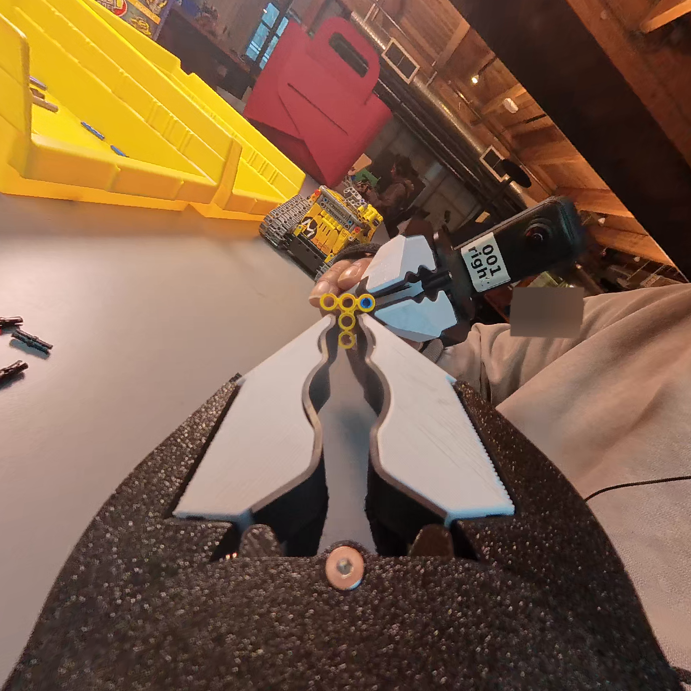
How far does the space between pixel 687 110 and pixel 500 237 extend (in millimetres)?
4608

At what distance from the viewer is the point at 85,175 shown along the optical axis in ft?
0.857

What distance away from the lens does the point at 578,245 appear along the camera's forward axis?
0.217 metres

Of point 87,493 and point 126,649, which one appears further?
point 87,493

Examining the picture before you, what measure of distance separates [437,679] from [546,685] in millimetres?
13

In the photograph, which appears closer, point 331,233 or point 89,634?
point 89,634

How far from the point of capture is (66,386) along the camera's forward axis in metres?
0.176

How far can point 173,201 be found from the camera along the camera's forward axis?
15.09 inches

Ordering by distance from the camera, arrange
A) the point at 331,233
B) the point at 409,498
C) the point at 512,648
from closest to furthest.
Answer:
the point at 512,648 → the point at 409,498 → the point at 331,233

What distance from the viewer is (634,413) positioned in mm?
236

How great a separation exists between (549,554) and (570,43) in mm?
4543

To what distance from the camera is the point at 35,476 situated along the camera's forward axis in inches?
5.54

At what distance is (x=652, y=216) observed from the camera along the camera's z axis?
3.567m

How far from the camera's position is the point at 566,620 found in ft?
0.148

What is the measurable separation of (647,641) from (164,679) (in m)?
0.065

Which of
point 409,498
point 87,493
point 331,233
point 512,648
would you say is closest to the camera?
point 512,648

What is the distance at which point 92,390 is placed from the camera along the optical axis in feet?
0.600

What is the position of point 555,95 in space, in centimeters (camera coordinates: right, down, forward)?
(206.2, -244.3, 330.6)

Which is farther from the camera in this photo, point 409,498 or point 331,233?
point 331,233

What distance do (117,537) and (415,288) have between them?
8.49 inches

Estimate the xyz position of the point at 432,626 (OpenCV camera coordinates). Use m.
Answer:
(0.012, 0.038, 0.045)

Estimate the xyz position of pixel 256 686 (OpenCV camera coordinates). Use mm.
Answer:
(-11, 41, 40)

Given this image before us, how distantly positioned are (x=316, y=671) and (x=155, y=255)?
0.340 m
